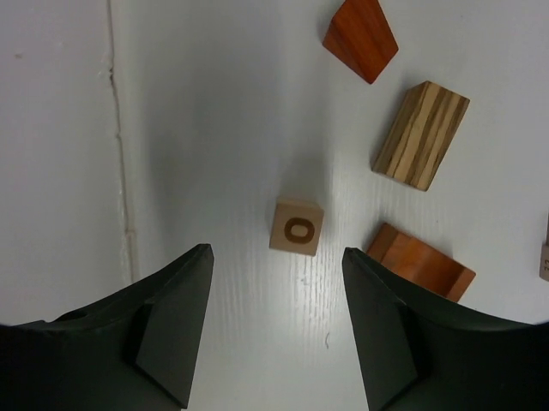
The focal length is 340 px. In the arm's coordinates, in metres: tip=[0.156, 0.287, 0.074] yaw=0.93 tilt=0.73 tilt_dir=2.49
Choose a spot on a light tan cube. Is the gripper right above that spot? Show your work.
Light tan cube: pixel (298, 218)
Where the gripper would land: (274, 232)
Gap right in the image ≈ 0.015 m
Gap up in the image ≈ 0.009 m
Image right, in the arm's axes = (cos(yaw), sin(yaw)) = (cos(0.93), sin(0.93)) = (0.598, 0.802)
Image up, in the arm's axes = (-sin(yaw), cos(yaw)) = (-0.802, 0.598)
Move = gap right × image right + gap up × image up = 0.015 × (0.598, 0.802) + 0.009 × (-0.802, 0.598) = (0.002, 0.017) m
Goal = tip + move = (0.156, 0.287) + (0.002, 0.017) = (0.158, 0.304) m
Length of the move = √(0.002² + 0.017²) = 0.017 m
Lined up (within 0.02 m)? 0.017 < 0.02, so yes
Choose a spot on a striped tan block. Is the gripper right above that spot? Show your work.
Striped tan block: pixel (427, 120)
Where the gripper would land: (274, 232)
Gap right in the image ≈ 0.091 m
Gap up in the image ≈ 0.067 m
Image right, in the arm's axes = (cos(yaw), sin(yaw)) = (cos(0.93), sin(0.93)) = (0.598, 0.802)
Image up, in the arm's axes = (-sin(yaw), cos(yaw)) = (-0.802, 0.598)
Move = gap right × image right + gap up × image up = 0.091 × (0.598, 0.802) + 0.067 × (-0.802, 0.598) = (0.001, 0.113) m
Goal = tip + move = (0.156, 0.287) + (0.001, 0.113) = (0.157, 0.400) m
Length of the move = √(0.001² + 0.113²) = 0.113 m
Lined up (within 0.02 m)? 0.113 ≥ 0.02, so no
